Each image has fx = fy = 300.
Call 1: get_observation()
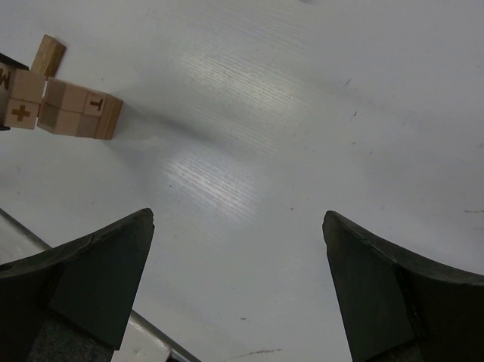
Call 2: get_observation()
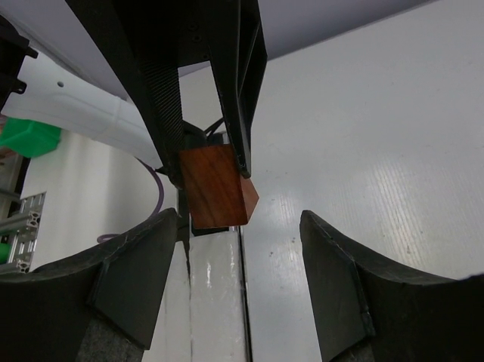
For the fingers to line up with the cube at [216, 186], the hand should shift 0.010 m to the left.
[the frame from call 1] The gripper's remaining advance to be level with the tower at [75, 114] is 0.201 m.
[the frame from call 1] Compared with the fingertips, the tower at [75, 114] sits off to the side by 0.201 m to the left.
